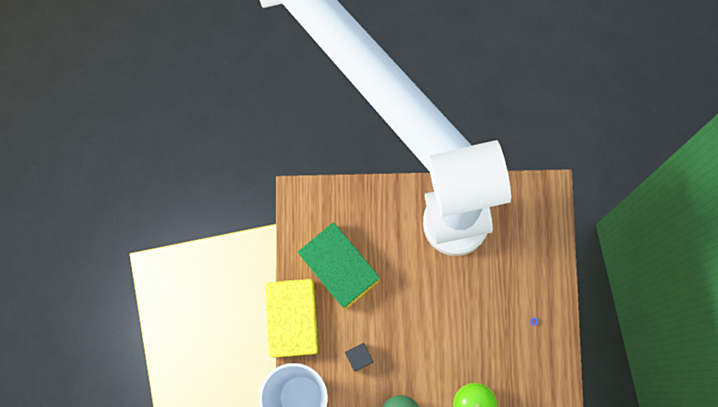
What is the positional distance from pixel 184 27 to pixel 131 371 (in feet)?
2.704

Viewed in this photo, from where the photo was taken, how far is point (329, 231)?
1487 mm

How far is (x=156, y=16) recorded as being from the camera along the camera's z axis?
252.9 centimetres

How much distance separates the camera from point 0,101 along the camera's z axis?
8.241ft

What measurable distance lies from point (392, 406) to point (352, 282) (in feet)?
0.592

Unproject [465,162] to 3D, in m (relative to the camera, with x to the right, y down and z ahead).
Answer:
(0.115, -0.045, 1.135)

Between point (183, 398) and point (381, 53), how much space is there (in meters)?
0.586

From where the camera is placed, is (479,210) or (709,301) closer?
(479,210)

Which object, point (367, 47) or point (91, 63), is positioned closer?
point (367, 47)

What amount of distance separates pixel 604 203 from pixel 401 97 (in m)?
1.297

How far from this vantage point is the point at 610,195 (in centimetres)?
239.5

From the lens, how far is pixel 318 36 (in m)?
1.301

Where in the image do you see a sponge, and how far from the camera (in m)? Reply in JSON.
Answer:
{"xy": [339, 265], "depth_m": 1.478}

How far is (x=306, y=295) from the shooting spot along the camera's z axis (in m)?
1.476

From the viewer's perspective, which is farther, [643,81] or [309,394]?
[643,81]

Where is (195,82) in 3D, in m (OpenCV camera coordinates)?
(-0.391, -0.288, 2.494)

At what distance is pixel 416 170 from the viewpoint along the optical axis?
242.9 cm

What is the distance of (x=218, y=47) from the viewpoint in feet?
8.224
